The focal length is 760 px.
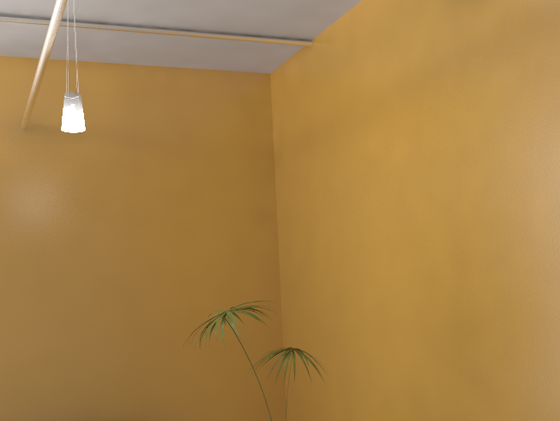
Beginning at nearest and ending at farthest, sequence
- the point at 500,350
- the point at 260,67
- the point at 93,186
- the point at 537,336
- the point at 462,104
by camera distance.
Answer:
the point at 537,336
the point at 500,350
the point at 462,104
the point at 93,186
the point at 260,67

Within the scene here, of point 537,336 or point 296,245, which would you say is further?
point 296,245

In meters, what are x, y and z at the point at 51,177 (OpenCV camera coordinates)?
(-2.29, -0.33, 7.50)

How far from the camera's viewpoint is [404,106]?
6.04m

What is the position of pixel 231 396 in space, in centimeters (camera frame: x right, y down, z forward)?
(-51, 195, 793)

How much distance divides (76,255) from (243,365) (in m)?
2.10

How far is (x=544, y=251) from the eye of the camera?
15.2ft

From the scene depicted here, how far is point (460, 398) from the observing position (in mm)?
5352

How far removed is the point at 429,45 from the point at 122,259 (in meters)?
3.74

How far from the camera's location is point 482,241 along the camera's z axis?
5153 millimetres

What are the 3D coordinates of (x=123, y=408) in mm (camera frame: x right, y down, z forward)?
(-1567, 1976, 7481)

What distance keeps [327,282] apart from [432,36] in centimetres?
259

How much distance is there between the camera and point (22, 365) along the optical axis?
7161 millimetres

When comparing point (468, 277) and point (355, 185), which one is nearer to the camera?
point (468, 277)

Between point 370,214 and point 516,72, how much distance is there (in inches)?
78.8

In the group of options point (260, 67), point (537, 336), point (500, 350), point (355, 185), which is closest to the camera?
point (537, 336)

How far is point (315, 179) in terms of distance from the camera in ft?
24.6

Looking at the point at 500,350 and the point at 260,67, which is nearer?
the point at 500,350

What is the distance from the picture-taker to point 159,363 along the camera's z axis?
302 inches

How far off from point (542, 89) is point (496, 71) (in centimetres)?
45

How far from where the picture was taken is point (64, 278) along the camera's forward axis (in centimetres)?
742

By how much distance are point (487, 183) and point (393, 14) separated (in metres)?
1.83

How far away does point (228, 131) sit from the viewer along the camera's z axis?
830cm
